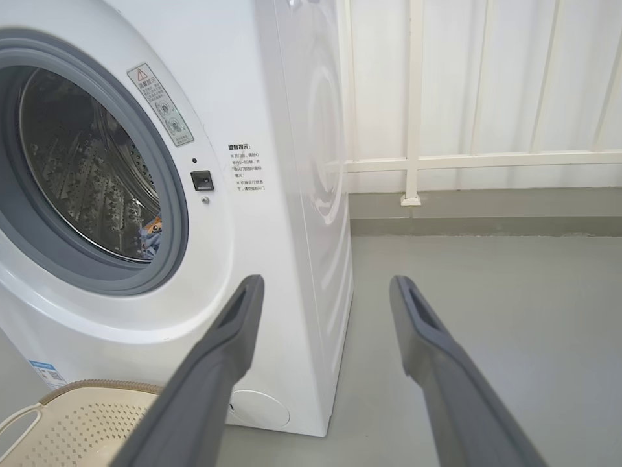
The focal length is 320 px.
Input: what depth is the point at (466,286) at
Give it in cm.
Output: 83.1 centimetres
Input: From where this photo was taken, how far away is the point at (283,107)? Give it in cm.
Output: 29.9 centimetres
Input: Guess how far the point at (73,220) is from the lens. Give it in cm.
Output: 51.6 centimetres
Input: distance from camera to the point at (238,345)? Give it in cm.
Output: 8.2 centimetres
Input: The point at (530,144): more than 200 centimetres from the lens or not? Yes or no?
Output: No
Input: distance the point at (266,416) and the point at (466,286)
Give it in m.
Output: 0.603 metres
